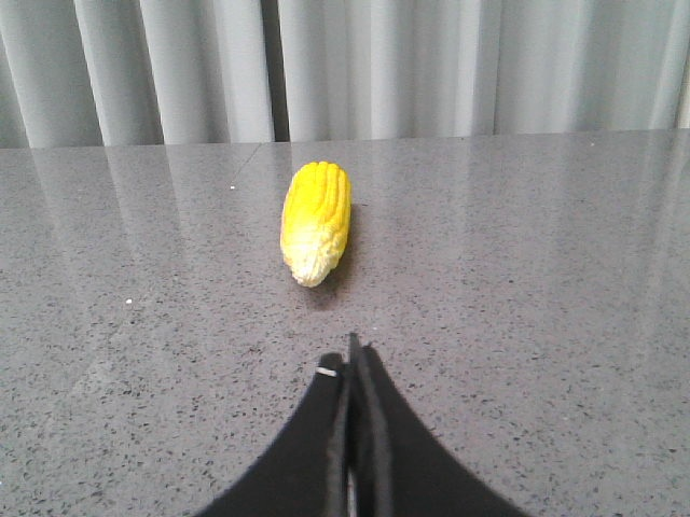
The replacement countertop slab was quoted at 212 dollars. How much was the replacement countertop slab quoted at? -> The replacement countertop slab was quoted at 212 dollars.
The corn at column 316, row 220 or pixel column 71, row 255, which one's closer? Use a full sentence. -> For pixel column 71, row 255 versus the corn at column 316, row 220, closer to the camera is the corn at column 316, row 220.
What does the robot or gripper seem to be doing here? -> It seems to be approaching the yellow object on the speckled surface, perhaps to pick it up.
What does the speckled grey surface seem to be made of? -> It looks like granite or a similar speckled stone.
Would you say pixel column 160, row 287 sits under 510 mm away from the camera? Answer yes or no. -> yes
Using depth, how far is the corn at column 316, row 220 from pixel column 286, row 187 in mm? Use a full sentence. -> Between the corn at column 316, row 220 and pixel column 286, row 187, the distance is 213 mm.
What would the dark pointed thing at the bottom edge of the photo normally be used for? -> Gripping and picking things up
